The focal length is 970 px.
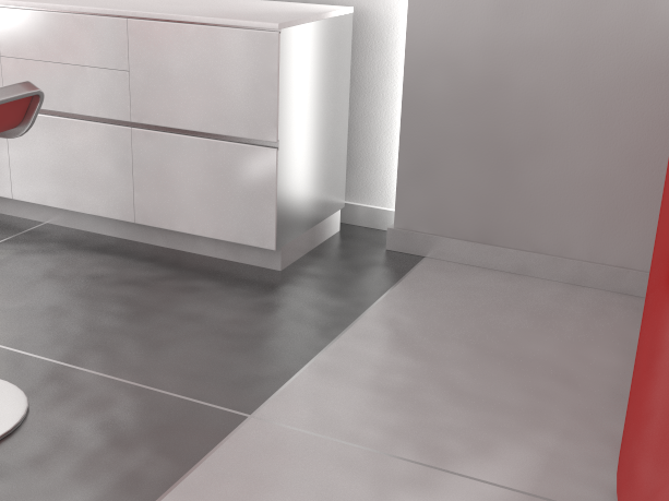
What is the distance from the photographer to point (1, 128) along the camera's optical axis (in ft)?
7.32

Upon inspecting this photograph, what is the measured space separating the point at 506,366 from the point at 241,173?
1.15 metres

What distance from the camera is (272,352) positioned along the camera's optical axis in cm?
287

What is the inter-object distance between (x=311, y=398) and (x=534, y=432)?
587mm

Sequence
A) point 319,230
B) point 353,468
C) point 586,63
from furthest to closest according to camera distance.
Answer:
point 319,230, point 586,63, point 353,468

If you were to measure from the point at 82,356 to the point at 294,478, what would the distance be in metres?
0.87

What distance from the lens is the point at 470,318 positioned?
3.16 metres

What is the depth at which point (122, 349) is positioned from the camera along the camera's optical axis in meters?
2.84

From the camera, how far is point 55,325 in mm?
2977

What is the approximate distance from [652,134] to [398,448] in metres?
1.49

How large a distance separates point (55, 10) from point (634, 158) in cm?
212

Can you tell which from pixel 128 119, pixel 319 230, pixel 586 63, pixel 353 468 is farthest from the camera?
pixel 319 230

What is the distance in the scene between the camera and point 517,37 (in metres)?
3.32

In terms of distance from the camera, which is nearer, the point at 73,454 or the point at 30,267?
the point at 73,454

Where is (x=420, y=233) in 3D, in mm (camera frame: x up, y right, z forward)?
(65, 324, 3669)

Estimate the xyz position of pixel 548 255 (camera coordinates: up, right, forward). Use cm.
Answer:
(-2, 76, 348)

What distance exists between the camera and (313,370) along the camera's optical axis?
2.77m

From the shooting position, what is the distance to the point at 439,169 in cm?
358

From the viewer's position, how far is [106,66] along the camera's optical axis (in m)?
3.48

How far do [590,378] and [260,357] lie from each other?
0.95 m

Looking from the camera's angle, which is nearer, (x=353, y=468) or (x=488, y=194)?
(x=353, y=468)

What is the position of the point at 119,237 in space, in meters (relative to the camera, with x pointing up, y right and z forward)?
(0.05, -0.84, 3.76)

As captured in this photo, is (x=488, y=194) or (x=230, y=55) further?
(x=488, y=194)
